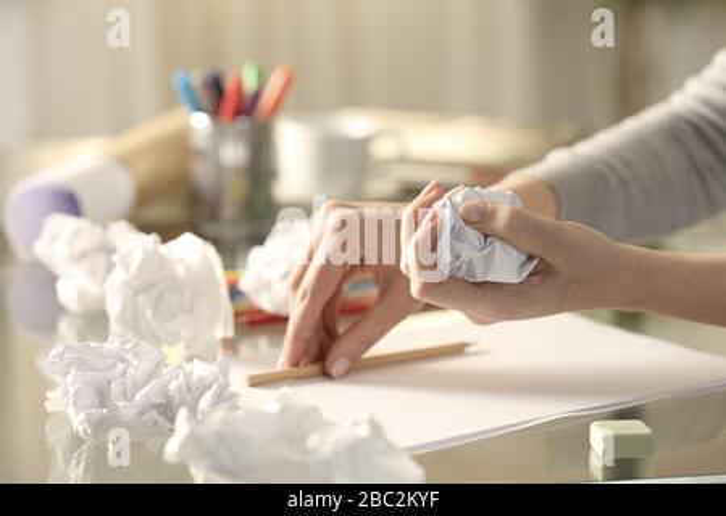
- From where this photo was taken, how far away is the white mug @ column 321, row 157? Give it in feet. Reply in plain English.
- 5.5 ft or so.
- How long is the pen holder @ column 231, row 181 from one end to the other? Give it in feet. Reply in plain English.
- Best guess, 0.4 ft.
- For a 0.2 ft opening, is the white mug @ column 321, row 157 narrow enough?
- No
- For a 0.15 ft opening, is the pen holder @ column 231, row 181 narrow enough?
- No
